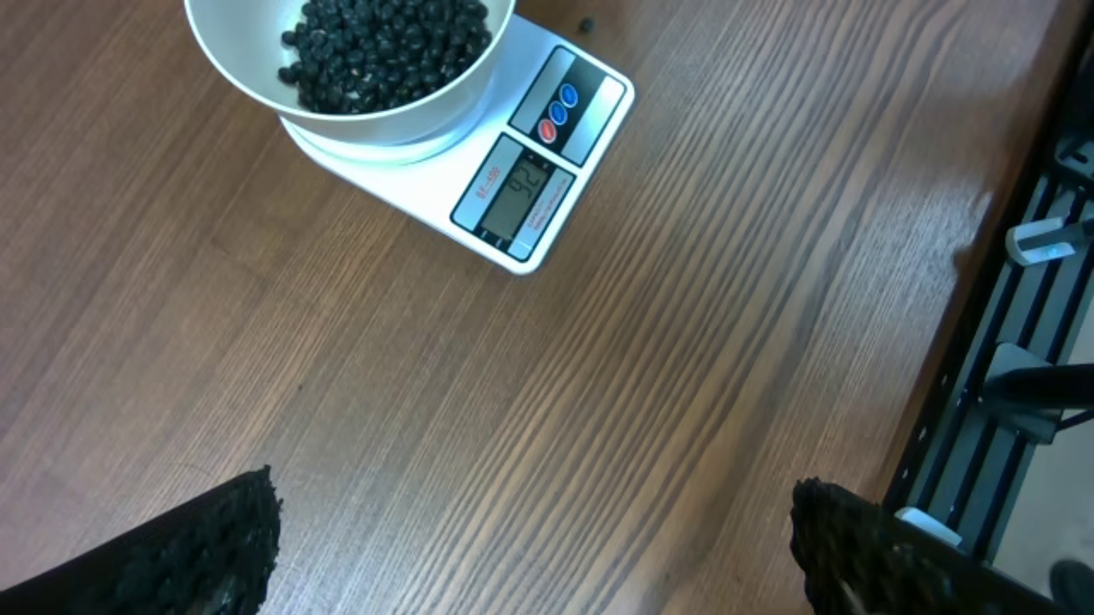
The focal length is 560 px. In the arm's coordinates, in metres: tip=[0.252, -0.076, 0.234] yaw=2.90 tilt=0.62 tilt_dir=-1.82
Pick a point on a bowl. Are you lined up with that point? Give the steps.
Bowl: pixel (240, 52)
Going straight down, the gripper lands at: (543, 432)
Gap right in the image ≈ -0.162 m
Gap up in the image ≈ 0.199 m
Image right, in the arm's axes = (cos(yaw), sin(yaw)) = (cos(2.90), sin(2.90)) = (-0.971, 0.239)
Image up, in the arm's axes = (-sin(yaw), cos(yaw)) = (-0.239, -0.971)
Move = gap right × image right + gap up × image up = -0.162 × (-0.971, 0.239) + 0.199 × (-0.239, -0.971) = (0.110, -0.232) m
Goal = tip + move = (0.252, -0.076) + (0.110, -0.232) = (0.362, -0.308) m
Distance to move = √(0.110² + (-0.232)²) = 0.257 m
Lined up (within 0.02 m)? 0.257 ≥ 0.02, so no
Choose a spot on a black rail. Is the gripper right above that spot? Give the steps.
Black rail: pixel (1026, 342)
Going straight down, the gripper lands at: (543, 432)
Gap right in the image ≈ 0.302 m
Gap up in the image ≈ 0.058 m
Image right, in the arm's axes = (cos(yaw), sin(yaw)) = (cos(2.90), sin(2.90)) = (-0.971, 0.239)
Image up, in the arm's axes = (-sin(yaw), cos(yaw)) = (-0.239, -0.971)
Move = gap right × image right + gap up × image up = 0.302 × (-0.971, 0.239) + 0.058 × (-0.239, -0.971) = (-0.307, 0.016) m
Goal = tip + move = (0.252, -0.076) + (-0.307, 0.016) = (-0.055, -0.060) m
Distance to move = √((-0.307)² + 0.016²) = 0.307 m
Lined up (within 0.02 m)? 0.307 ≥ 0.02, so no
